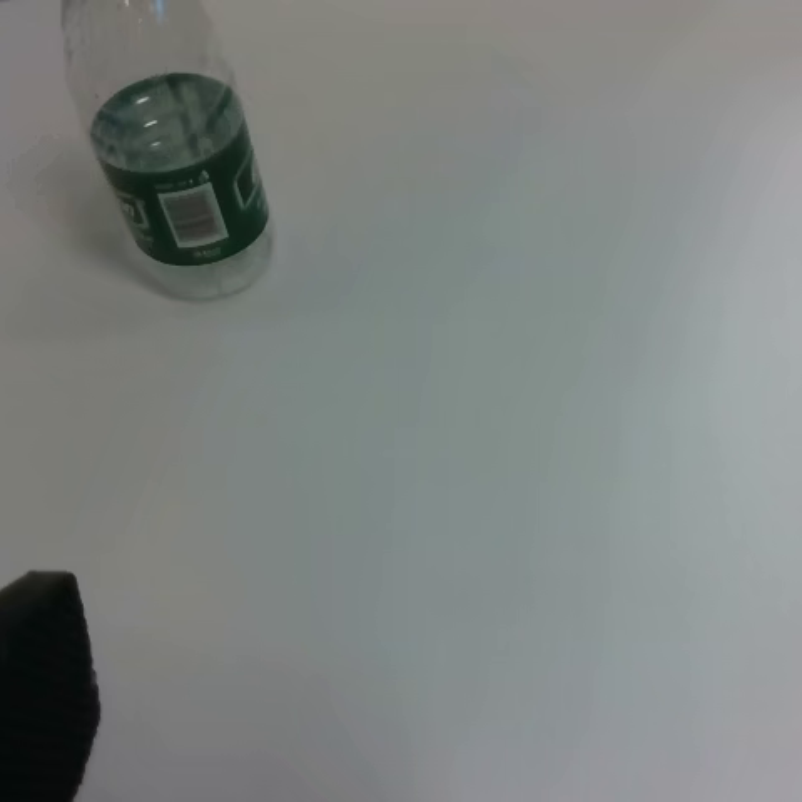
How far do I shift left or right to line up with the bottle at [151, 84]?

12.7 cm to the left

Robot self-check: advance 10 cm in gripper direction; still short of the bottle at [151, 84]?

yes

